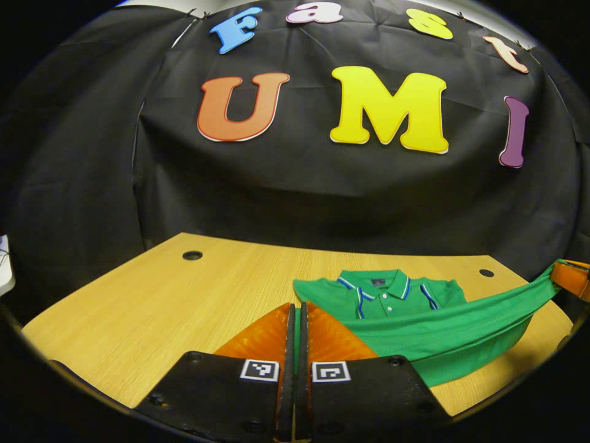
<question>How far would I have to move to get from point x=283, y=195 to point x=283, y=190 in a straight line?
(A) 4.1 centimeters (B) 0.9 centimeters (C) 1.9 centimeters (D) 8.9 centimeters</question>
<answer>(C) 1.9 centimeters</answer>
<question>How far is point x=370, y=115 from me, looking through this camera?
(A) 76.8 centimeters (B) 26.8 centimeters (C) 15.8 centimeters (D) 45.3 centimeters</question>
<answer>(D) 45.3 centimeters</answer>
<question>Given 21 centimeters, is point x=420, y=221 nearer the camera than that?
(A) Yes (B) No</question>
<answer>(B) No</answer>
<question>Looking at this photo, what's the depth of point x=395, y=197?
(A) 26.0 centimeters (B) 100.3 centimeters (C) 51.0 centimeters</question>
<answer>(C) 51.0 centimeters</answer>
